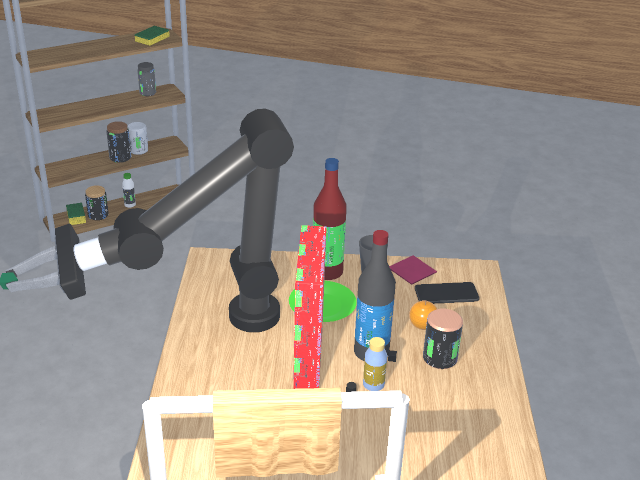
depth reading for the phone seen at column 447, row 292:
7.0 ft
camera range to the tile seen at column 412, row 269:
7.2 ft
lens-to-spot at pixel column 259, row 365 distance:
6.3 ft
